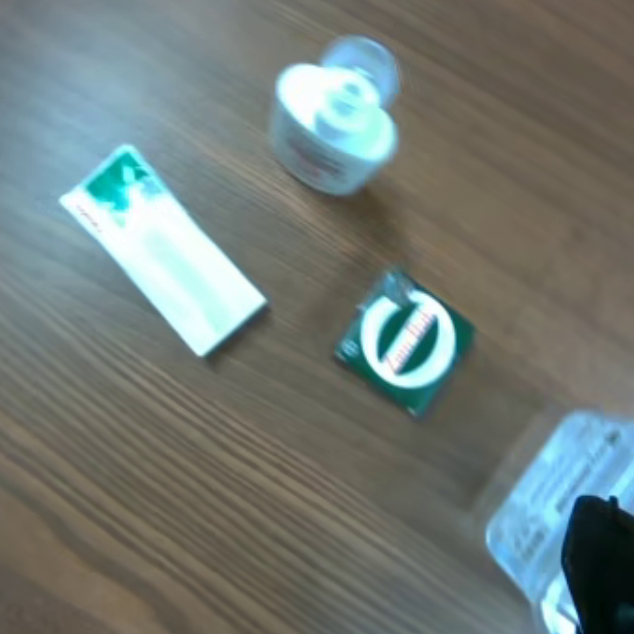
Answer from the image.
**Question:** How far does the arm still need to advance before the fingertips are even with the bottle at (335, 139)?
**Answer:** about 22.0 cm

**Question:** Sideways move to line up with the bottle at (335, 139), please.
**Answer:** right 2.8 cm

